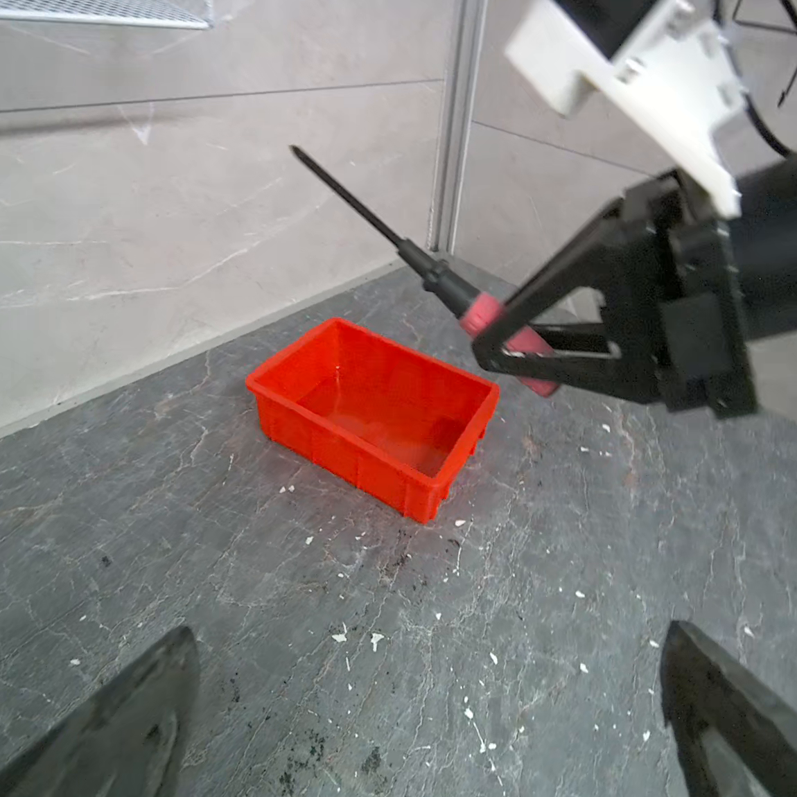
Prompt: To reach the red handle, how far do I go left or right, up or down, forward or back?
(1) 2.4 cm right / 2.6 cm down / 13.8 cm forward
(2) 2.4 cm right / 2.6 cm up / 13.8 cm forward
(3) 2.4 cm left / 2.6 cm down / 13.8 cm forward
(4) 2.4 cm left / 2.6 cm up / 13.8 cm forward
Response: (2) 2.4 cm right / 2.6 cm up / 13.8 cm forward

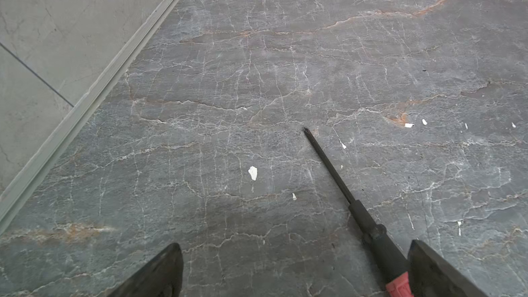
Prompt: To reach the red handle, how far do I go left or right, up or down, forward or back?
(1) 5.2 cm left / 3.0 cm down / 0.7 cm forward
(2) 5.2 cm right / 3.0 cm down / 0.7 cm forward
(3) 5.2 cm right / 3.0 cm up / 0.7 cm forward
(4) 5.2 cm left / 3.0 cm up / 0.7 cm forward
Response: (2) 5.2 cm right / 3.0 cm down / 0.7 cm forward

